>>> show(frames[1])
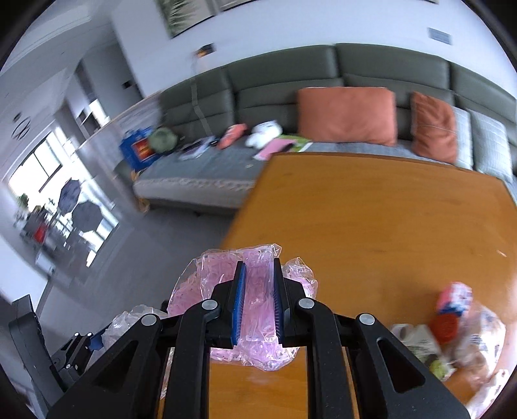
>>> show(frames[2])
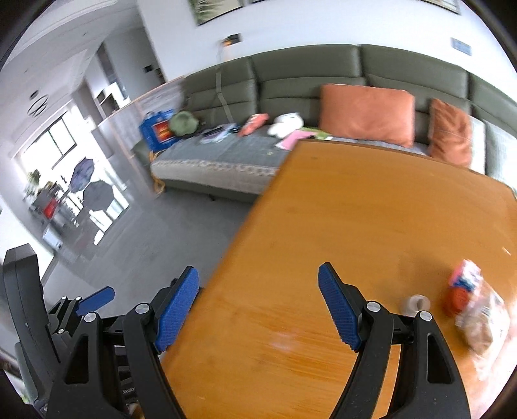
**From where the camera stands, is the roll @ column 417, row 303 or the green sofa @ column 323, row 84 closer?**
roll

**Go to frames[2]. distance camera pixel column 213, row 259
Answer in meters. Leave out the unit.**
1.16

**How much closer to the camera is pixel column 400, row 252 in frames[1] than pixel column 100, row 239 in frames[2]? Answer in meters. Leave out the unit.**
1.45

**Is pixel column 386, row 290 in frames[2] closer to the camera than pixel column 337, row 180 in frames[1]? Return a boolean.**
true

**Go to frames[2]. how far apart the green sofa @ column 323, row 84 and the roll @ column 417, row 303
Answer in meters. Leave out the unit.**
1.24

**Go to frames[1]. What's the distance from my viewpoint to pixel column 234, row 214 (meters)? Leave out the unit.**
1.10

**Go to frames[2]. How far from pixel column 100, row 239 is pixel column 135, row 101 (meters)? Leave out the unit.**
1.51

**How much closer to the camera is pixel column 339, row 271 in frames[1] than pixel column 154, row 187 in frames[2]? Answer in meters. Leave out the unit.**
1.46

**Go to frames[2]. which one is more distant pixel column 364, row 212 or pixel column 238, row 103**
pixel column 238, row 103

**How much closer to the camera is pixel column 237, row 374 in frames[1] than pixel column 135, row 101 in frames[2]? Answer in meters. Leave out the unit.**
1.09

